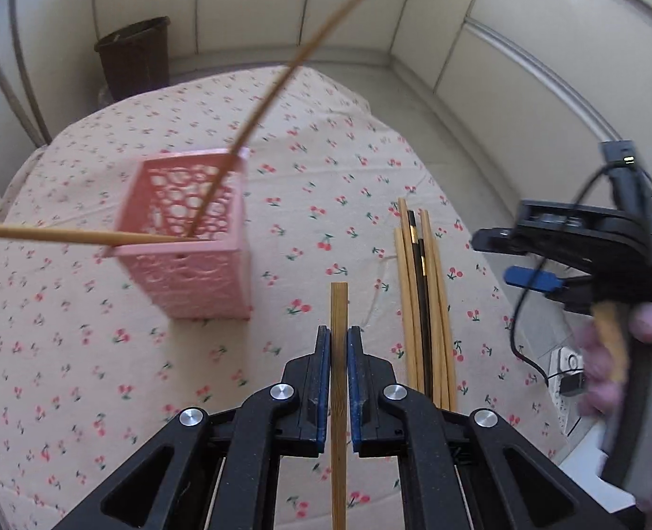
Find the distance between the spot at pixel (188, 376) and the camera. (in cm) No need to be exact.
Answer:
18 centimetres
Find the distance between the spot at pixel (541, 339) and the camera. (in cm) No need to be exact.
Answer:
52 centimetres
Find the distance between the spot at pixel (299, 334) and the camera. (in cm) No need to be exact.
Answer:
21 centimetres
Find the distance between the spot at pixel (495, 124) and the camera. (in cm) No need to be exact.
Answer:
63 centimetres
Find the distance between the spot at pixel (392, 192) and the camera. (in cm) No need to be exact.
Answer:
30 centimetres
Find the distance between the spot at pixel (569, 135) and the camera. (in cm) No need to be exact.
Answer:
42 centimetres
